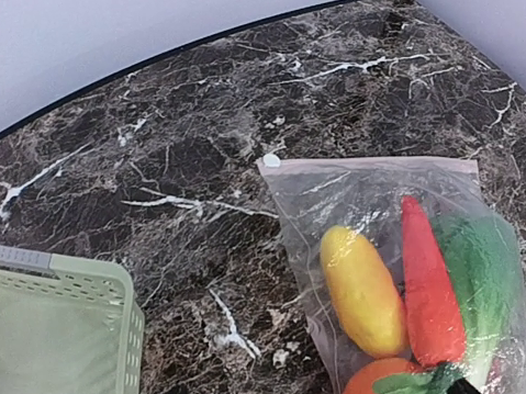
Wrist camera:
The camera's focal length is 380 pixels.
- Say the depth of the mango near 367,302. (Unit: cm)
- It's 28.1 centimetres away.
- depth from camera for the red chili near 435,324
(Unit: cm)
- The red chili near 435,324 sits about 26.2 centimetres away.
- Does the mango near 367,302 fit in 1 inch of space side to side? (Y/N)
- N.
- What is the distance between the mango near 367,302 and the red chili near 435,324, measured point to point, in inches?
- approx 2.2 inches
